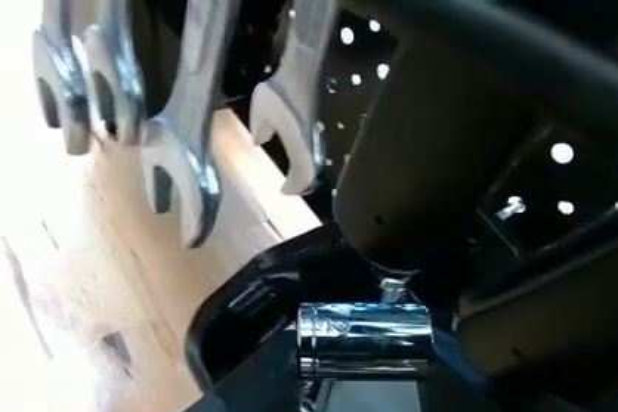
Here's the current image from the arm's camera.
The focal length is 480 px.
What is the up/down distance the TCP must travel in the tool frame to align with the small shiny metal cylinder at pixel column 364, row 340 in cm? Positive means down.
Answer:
-0.8
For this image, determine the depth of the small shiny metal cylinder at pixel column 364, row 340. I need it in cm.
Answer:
9.7
